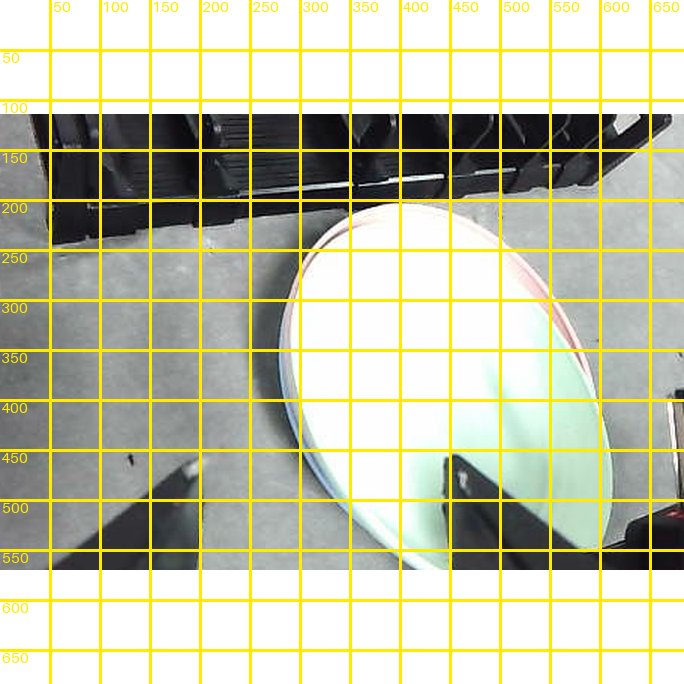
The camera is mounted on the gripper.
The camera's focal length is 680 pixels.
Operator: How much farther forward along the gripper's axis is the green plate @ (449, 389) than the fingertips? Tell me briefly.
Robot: About 25.7 centimeters, forward only.
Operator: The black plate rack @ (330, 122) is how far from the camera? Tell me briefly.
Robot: Depth: 43.2 centimeters.
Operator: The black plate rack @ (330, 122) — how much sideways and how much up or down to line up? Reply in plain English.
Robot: Needs 0.3 centimeters right and 3.5 centimeters up to point at the black plate rack @ (330, 122).
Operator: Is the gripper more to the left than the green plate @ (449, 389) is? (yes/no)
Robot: Yes.
